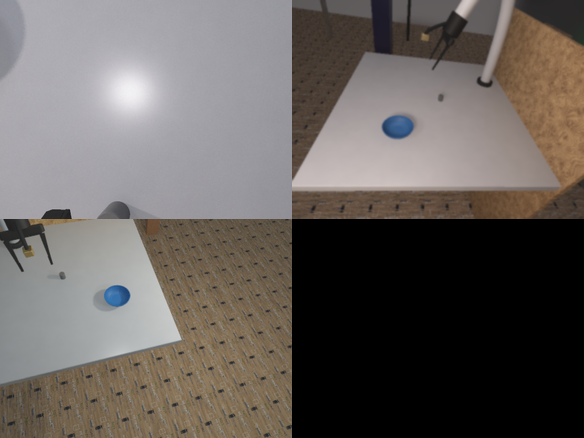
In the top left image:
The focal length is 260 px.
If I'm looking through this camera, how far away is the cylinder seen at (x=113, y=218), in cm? 23
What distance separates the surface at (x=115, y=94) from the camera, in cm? 26
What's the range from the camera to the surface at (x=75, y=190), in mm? 263
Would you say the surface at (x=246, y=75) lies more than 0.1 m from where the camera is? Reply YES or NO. YES
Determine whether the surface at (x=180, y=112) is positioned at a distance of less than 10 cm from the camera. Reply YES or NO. NO
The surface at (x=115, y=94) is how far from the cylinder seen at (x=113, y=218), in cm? 11
